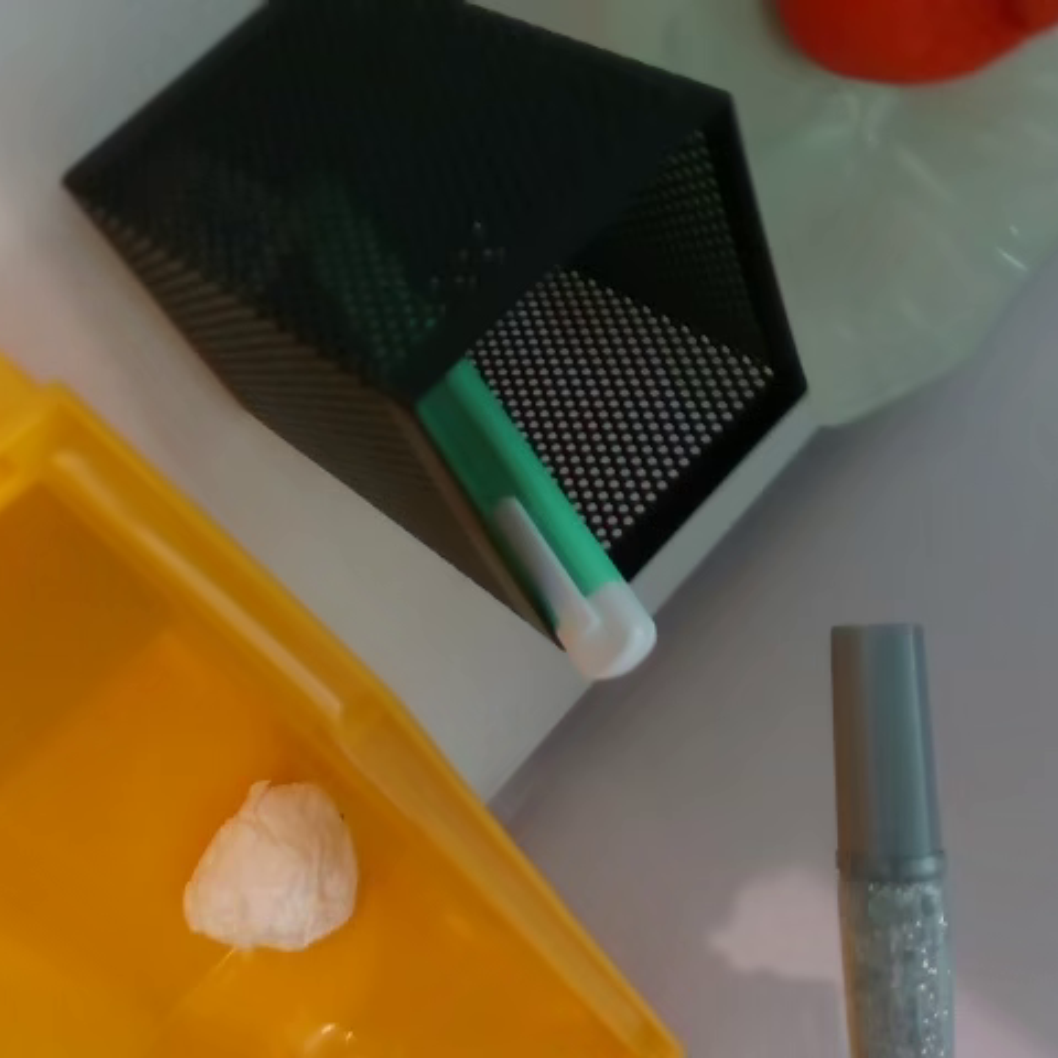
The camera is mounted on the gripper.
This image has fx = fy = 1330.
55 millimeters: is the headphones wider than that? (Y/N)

I can't see the headphones here.

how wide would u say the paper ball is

Roughly 40 millimeters.

